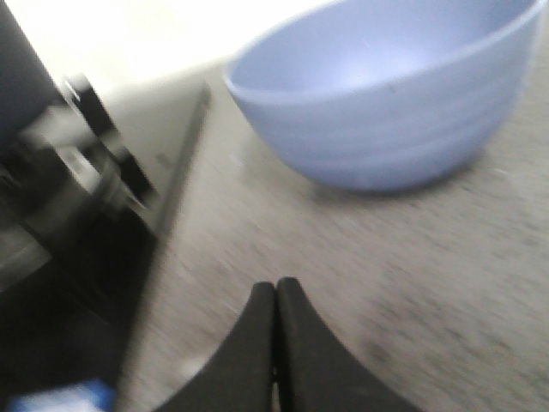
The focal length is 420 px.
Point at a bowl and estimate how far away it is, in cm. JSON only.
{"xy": [372, 94], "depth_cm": 14.8}
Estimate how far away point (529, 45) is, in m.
0.158
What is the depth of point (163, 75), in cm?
55.3
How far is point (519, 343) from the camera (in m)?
0.136
